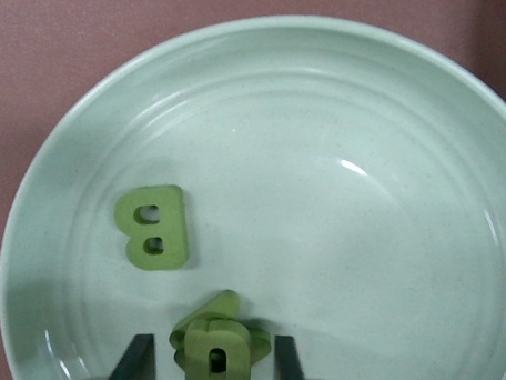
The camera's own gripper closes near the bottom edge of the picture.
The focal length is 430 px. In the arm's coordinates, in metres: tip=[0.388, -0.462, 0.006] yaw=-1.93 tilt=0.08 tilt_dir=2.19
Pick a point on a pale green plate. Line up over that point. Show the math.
Pale green plate: at (381, 209)
Where the gripper would land: (212, 374)
Error right in the image ~ 0.063 m
Error up in the image ~ 0.062 m
Image right, in the arm's axes = (cos(yaw), sin(yaw)) = (cos(-1.93), sin(-1.93)) = (-0.352, -0.936)
Image up, in the arm's axes = (-sin(yaw), cos(yaw)) = (0.936, -0.352)
Move = error right * image right + error up * image up = 0.063 * (-0.352, -0.936) + 0.062 * (0.936, -0.352) = (0.036, -0.081) m
New position = tip + move = (0.388, -0.462) + (0.036, -0.081) = (0.424, -0.543) m
Distance to move = sqrt(0.036**2 + (-0.081)**2) = 0.089 m
Lined up already (within 0.02 m)? 0.089 >= 0.02, so no
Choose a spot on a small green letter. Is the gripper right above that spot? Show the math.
Small green letter: at (149, 212)
Where the gripper would land: (212, 374)
Error right in the image ~ -0.023 m
Error up in the image ~ 0.062 m
Image right, in the arm's axes = (cos(yaw), sin(yaw)) = (cos(-1.93), sin(-1.93)) = (-0.352, -0.936)
Image up, in the arm's axes = (-sin(yaw), cos(yaw)) = (0.936, -0.352)
Move = error right * image right + error up * image up = -0.023 * (-0.352, -0.936) + 0.062 * (0.936, -0.352) = (0.066, 0.000) m
New position = tip + move = (0.388, -0.462) + (0.066, 0.000) = (0.454, -0.462) m
Distance to move = sqrt(0.066**2 + 0.000**2) = 0.066 m
Lined up (within 0.02 m)? 0.066 >= 0.02, so no
